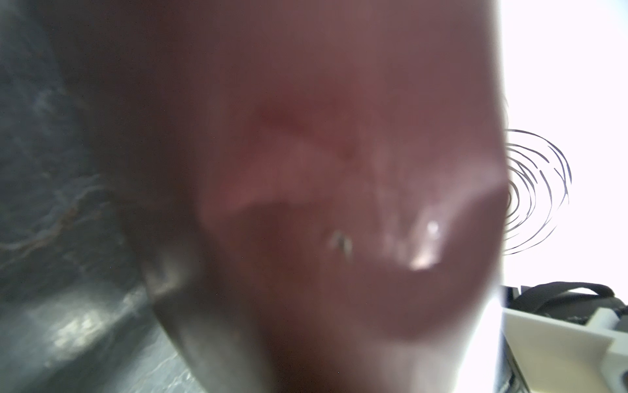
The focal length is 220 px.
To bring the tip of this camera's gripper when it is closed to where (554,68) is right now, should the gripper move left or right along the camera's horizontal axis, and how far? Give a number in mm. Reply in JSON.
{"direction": "right", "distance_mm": 503}

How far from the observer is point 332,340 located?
0.356ft

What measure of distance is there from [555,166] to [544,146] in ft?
0.17

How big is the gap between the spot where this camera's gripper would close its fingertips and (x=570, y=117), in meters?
0.71

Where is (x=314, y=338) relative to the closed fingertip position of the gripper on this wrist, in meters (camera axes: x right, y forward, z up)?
(0.001, 0.008, -0.010)

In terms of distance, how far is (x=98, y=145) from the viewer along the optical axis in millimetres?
65

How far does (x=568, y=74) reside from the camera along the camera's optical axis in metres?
0.46

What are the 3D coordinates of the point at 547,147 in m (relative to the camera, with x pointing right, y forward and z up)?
(0.536, 0.499, 0.110)

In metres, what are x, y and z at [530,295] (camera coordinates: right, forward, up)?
(0.191, 0.192, -0.079)

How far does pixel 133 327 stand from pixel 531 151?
2.386 feet

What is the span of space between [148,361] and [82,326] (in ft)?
0.09

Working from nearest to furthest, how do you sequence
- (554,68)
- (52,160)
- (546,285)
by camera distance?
(52,160) → (546,285) → (554,68)

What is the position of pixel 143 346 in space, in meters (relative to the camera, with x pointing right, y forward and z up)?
(-0.062, 0.080, -0.050)

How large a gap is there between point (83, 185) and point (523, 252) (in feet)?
2.70

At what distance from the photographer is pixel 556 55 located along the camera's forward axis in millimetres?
449

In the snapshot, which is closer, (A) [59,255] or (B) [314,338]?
(A) [59,255]

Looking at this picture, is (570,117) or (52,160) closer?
(52,160)

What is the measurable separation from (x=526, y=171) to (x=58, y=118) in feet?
2.42

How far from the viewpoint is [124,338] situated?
7.4 centimetres

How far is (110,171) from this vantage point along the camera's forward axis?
6.8 centimetres

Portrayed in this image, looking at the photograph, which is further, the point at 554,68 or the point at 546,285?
the point at 554,68

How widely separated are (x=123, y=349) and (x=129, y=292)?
0.72 inches

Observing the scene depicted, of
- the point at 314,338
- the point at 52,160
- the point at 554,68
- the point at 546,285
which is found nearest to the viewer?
the point at 52,160

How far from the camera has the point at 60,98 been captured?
58 millimetres

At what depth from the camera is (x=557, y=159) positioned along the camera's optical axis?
50.3 cm

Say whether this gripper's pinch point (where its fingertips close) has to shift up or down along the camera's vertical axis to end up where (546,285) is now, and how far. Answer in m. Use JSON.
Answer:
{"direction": "down", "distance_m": 0.021}

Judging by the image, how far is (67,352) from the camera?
0.06 m
